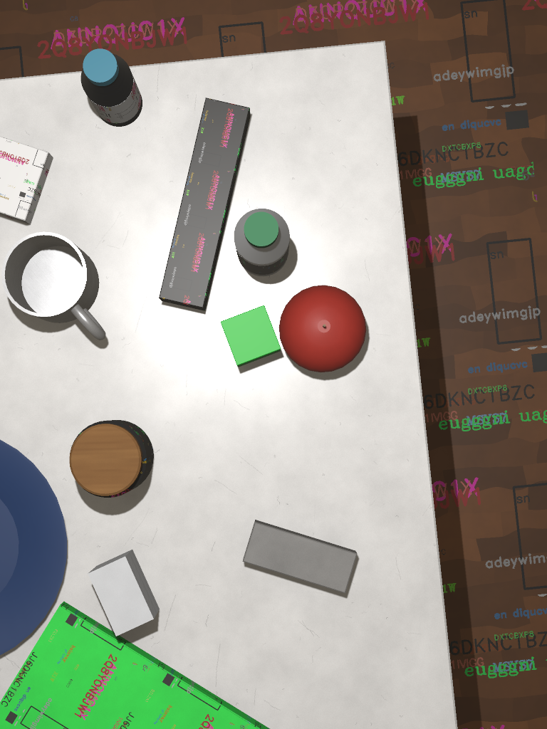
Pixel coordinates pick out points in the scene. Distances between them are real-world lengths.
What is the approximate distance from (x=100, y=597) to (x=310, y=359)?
0.294m

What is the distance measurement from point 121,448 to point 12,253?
20.7 cm

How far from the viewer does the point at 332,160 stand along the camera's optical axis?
1244 mm

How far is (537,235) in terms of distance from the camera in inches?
75.72

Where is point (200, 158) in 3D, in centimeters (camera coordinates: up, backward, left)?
(19.7, -120.7, 7.0)

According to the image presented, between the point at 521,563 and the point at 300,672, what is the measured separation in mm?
764

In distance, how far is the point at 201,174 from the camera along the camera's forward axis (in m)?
1.206

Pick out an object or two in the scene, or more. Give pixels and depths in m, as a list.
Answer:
- box (205, 204): 1.205 m
- mug (52, 280): 1.235 m

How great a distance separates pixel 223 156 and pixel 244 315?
0.154 metres

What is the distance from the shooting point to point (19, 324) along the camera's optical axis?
4.061 feet

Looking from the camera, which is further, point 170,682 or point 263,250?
point 170,682

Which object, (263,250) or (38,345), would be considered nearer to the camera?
(263,250)

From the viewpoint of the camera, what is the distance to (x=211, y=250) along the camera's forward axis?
120.4 cm

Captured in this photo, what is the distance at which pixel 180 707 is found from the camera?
3.940 feet

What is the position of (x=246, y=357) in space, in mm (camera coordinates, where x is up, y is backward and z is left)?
(6, -1192, 26)

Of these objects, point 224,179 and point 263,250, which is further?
point 224,179

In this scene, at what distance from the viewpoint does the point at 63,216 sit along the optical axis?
4.074 feet

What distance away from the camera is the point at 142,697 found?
1.201 meters
